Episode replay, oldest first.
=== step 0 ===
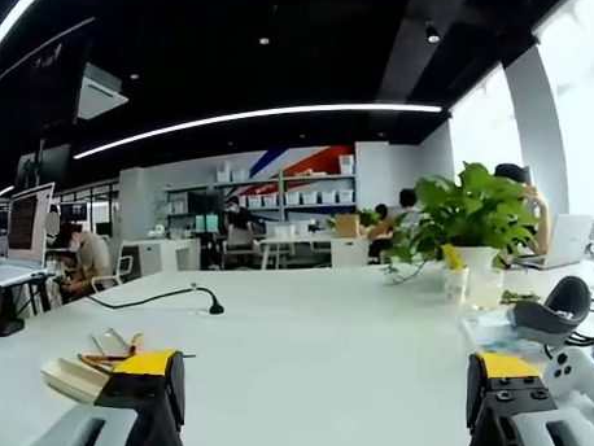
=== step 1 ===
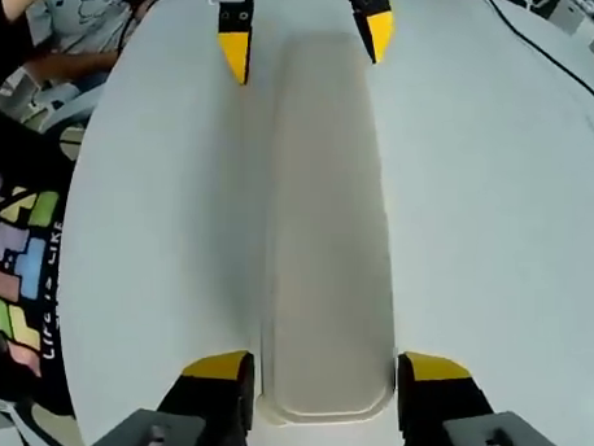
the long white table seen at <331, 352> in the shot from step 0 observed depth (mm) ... 404
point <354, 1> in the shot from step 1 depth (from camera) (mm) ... 138
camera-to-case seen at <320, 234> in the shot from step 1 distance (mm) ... 114
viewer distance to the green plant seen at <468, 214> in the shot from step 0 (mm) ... 589
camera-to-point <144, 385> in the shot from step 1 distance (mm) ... 119
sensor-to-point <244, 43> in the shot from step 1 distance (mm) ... 156
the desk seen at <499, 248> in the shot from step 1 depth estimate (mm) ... 139
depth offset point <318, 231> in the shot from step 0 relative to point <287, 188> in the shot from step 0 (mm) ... -1965
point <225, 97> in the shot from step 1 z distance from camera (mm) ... 184
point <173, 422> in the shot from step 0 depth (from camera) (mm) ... 71
